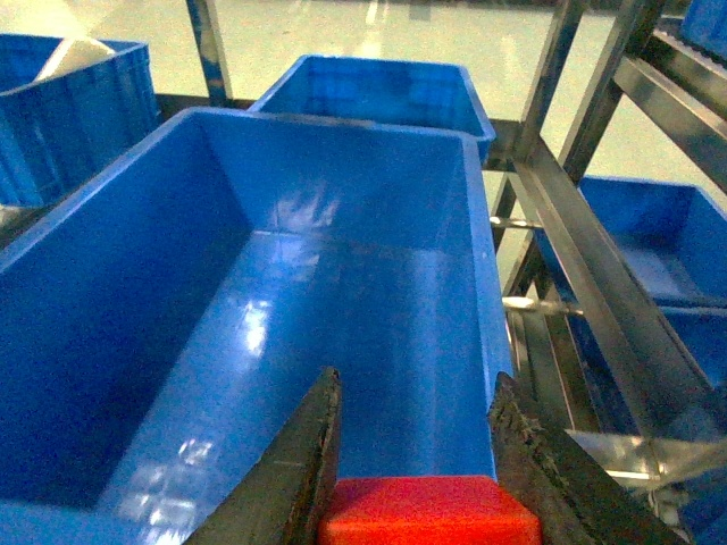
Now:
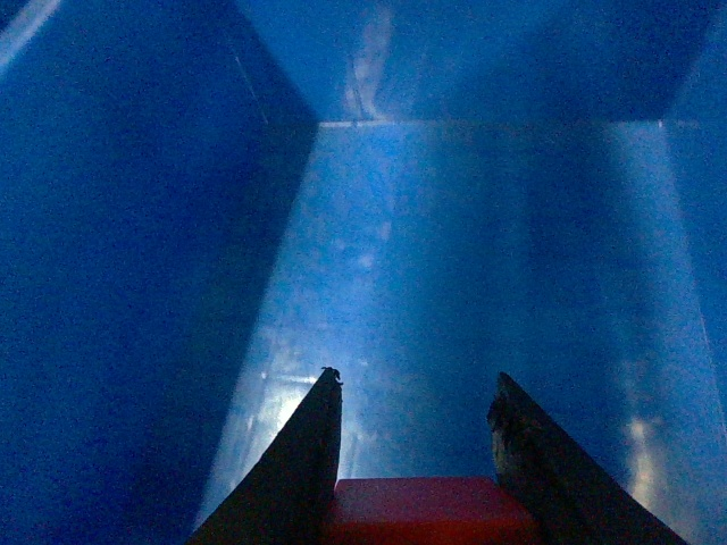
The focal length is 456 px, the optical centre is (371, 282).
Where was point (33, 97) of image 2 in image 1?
[126, 179]
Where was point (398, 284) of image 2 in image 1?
[284, 313]
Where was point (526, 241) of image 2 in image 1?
[358, 300]
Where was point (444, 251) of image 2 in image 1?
[313, 300]
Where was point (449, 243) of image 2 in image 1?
[316, 297]
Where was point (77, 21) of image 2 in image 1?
[150, 154]
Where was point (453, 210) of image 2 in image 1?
[322, 282]
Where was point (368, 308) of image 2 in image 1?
[265, 322]
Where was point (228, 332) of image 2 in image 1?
[177, 327]
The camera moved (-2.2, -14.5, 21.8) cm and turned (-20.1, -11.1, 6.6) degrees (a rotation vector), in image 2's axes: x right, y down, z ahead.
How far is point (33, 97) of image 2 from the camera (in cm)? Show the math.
Same point in image 1: (126, 179)
Lens distortion: small
Corrected for the turn = (126, 179) rotated by (20.1, 11.1, -6.6) degrees = (186, 34)
Parallax in x = 186 - 33 = 153 px
Pixels from centre = 186 - 371 = -185 px
Depth = (focal length * move right - pixels from centre * move ahead) / parallax = (456 * (-2.2) - (-185) * 21.8) / 153 = (-1003.2 - (-4033)) / 153 = 3029.8 / 153 = 19.8 cm
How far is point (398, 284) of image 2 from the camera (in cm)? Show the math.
Same point in image 1: (284, 313)
Lens distortion: small
Corrected for the turn = (284, 313) rotated by (20.1, 11.1, -6.6) degrees = (367, 155)
Parallax in y = 155 - 284 = -129 px
Pixels from centre = 155 - 282 = -127 px
Depth = (focal length * move down - pixels from centre * move ahead) / parallax = (456 * (-14.5) - (-127) * 21.8) / (-129) = (-6612 - (-2768.6)) / (-129) = -3843.4 / (-129) = 29.8 cm
